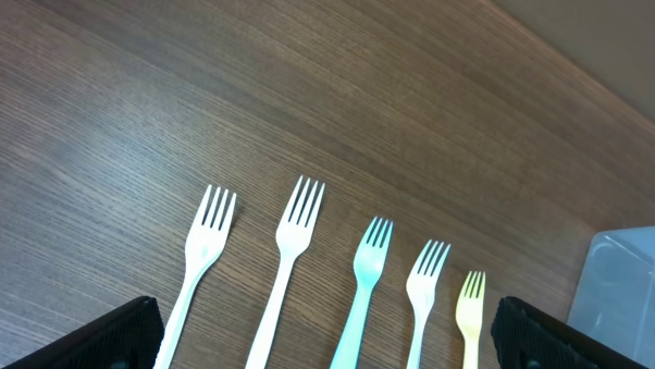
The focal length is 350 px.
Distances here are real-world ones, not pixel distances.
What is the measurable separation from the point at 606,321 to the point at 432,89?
10.38 inches

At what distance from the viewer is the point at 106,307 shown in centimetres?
23.8

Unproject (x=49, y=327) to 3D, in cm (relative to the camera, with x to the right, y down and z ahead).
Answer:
(-18.1, 9.3, 22.7)

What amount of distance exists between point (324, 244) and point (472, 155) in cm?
17.1

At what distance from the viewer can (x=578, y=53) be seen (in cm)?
39.6

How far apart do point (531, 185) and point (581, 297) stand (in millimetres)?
116

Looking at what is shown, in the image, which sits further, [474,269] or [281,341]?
[474,269]

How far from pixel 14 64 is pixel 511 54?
446 mm

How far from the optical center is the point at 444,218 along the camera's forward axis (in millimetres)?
318

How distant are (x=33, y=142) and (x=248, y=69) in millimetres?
164

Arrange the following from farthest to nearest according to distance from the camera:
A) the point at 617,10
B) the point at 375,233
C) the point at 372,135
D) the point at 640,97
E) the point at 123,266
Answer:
the point at 640,97
the point at 617,10
the point at 372,135
the point at 375,233
the point at 123,266

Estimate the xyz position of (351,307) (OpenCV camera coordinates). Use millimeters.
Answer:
(19, 98, 279)

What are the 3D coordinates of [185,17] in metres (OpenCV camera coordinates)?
(-0.118, -0.139, 0.295)

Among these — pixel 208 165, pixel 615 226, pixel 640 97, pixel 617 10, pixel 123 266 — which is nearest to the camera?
pixel 123 266

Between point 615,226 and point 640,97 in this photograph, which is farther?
point 640,97

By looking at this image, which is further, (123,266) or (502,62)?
(502,62)

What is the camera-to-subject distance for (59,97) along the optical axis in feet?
0.846

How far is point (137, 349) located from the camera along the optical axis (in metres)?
0.084

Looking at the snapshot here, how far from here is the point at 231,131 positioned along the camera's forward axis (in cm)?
28.5

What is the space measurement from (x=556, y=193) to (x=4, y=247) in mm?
465

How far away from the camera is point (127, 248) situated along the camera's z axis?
0.815ft

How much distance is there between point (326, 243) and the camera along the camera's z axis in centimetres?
28.6

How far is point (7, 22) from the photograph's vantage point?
260 mm
